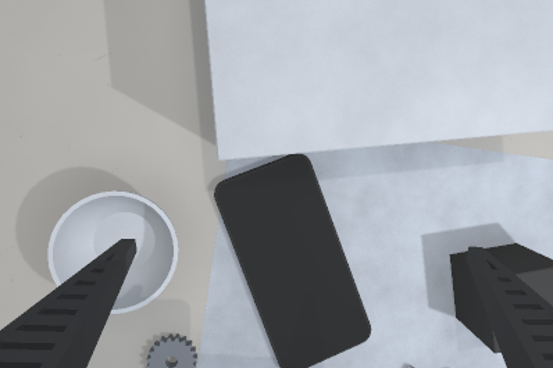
Forward distance along the gripper's pointing direction, fingertips to the box seen at (382, 25), in inches? Answer in a sentence.
Answer:
In the pointing direction, the distance still to close between the jaws and the box seen at (382, 25) is 6.6in.
Is the box seen at (523, 265) rightward of where the gripper currently is? (Y/N)
Answer:
Y.
To grab the phone, do I steer left or right? Answer in a sentence.
Answer:
Compared with the jaws, the phone is off to the left.
How far must I translate sideways so my jaws align with point (59, 149), in inches? Answer in a sentence.
Answer:
To be in line with point (59, 149), the fingertips should slide 7.1in to the left.
